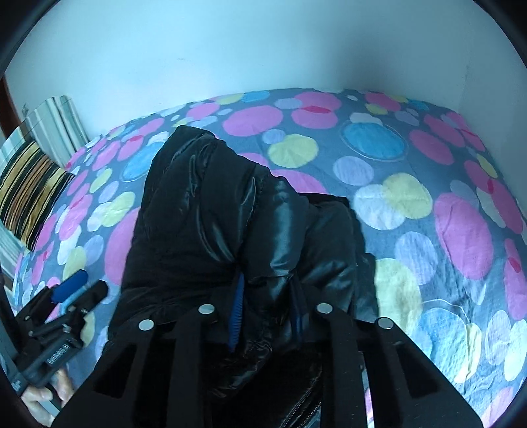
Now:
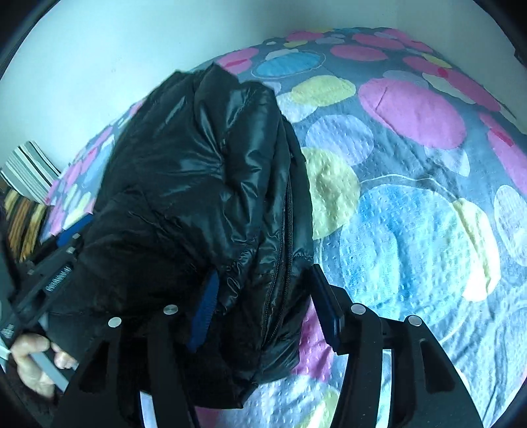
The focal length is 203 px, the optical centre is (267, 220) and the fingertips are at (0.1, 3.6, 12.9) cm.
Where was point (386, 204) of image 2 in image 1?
[433, 323]
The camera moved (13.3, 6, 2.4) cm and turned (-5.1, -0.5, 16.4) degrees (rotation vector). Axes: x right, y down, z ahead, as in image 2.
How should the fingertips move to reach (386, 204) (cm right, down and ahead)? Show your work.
Same point in image 1: (433, 323)
Lens distortion: too large to triangulate
Depth by eye: about 13.9 cm
Right of the camera: about 9.3 cm
Down from the camera: about -1.2 cm
From the fingertips = (right, down, depth) - fingertips = (9.3, -1.2, 13.9) - (0.1, 3.6, 12.9) = (9.2, -4.8, 1.0) cm
Would closing now pinch that exact spot? no
